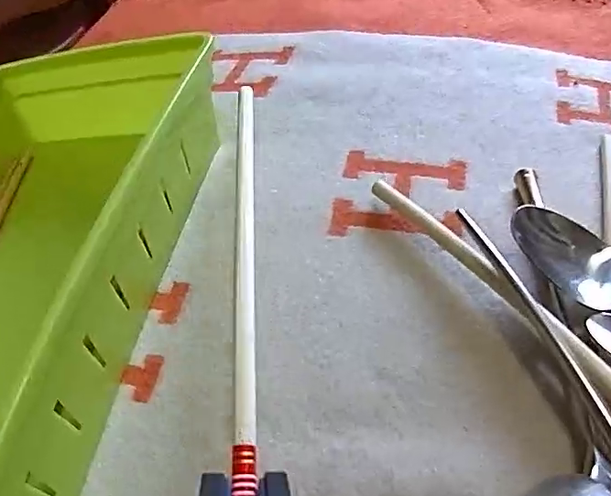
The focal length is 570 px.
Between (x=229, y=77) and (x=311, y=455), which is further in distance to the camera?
(x=229, y=77)

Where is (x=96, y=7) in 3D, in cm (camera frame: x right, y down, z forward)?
(-18.3, -23.0, 46.0)

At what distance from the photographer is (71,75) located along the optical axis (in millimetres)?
227

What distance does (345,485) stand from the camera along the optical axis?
135mm

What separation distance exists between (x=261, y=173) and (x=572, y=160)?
0.404 ft

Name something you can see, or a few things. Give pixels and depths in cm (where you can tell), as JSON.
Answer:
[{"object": "H-patterned cloth", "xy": [423, 95], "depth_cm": 23.7}, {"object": "green tray", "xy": [92, 253], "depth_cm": 13.7}, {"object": "cream red-banded chopstick", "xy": [243, 298]}]

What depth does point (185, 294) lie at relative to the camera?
18.2 cm

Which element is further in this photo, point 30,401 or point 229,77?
point 229,77

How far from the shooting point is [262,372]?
6.28 inches

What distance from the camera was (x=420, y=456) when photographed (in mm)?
138

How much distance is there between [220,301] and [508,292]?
9.0cm

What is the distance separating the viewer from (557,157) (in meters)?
0.204

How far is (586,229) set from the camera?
0.543 ft

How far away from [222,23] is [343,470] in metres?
0.262

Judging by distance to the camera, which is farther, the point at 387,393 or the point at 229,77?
the point at 229,77

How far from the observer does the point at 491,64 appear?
24.9 cm

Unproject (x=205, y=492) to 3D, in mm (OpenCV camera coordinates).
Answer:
(-20, 50, 105)

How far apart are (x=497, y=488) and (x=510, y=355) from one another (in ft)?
0.131
